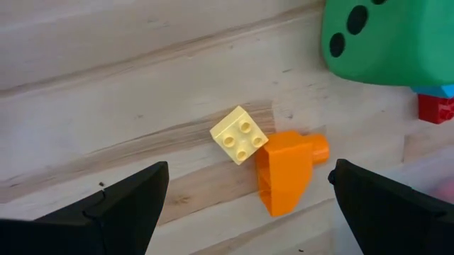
Question: how wide would u say the small pale yellow square block seen at (238, 134) is
Give it in cm. Round it.
Answer: 3 centimetres

Question: How far are the chunky orange plastic block seen at (284, 170) and the small pale yellow square block seen at (238, 134) from each other? Give it in cm. Round it.
Answer: 5 centimetres

